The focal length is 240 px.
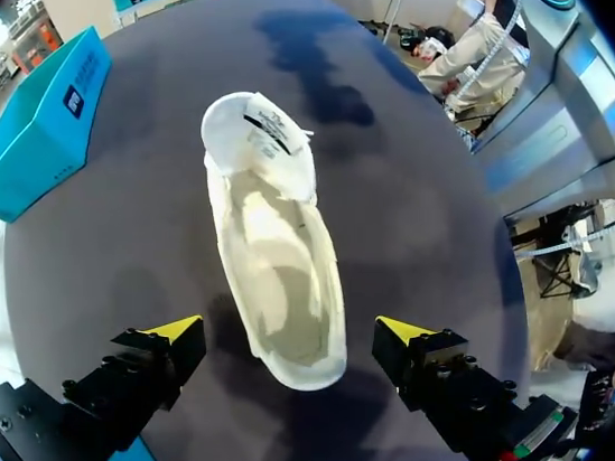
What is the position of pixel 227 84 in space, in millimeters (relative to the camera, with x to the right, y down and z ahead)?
(-123, -235, 311)

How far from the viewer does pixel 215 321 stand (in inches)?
8.79

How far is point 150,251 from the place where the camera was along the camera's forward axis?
23.2cm

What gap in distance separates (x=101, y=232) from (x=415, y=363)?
352mm

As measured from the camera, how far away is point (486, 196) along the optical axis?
0.316 m

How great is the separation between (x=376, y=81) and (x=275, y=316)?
40.8 cm

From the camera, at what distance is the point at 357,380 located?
0.732ft

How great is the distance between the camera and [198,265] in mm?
236

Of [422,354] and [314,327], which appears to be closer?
[422,354]

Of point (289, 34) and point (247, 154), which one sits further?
point (289, 34)

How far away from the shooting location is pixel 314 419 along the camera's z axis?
20.5cm

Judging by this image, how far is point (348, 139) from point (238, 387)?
33.5 centimetres

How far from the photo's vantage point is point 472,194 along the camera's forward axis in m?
0.311

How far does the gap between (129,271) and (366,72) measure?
490mm

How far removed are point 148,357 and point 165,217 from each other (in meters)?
0.234

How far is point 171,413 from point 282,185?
286 mm

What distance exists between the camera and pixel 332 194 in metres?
0.277

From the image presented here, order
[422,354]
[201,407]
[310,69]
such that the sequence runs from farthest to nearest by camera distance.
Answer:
[310,69] → [201,407] → [422,354]

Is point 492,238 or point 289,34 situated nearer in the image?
point 492,238

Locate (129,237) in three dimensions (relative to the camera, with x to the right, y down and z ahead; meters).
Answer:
(-0.218, 0.009, 0.232)

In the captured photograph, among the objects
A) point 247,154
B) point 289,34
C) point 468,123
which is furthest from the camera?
point 468,123

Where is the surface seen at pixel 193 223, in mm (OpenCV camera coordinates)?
(-130, -8, 248)

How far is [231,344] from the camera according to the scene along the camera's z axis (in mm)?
219
